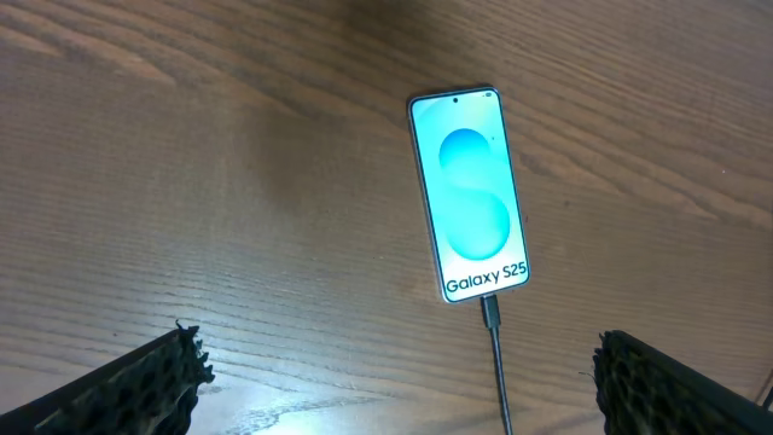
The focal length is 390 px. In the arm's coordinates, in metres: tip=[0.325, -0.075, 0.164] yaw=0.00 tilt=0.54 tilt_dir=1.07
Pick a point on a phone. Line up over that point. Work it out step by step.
Phone: pixel (457, 119)
Going straight down, the gripper lands at: (316, 270)
Error right in the picture ≈ 0.094 m
Error up in the picture ≈ 0.106 m
Picture right, in the arm's axes = (cos(yaw), sin(yaw)) = (cos(0.00), sin(0.00)) = (1.000, 0.000)
Picture up, in the arm's axes = (-sin(yaw), cos(yaw)) = (0.000, 1.000)
Move = error right · picture right + error up · picture up = 0.094 · (1.000, 0.000) + 0.106 · (0.000, 1.000) = (0.094, 0.106) m
Target = tip + move = (0.325, -0.075) + (0.094, 0.106) = (0.419, 0.031) m
Distance to move = √(0.094² + 0.106²) = 0.142 m
Lined up before moving (within 0.02 m)? 0.142 ≥ 0.02, so no
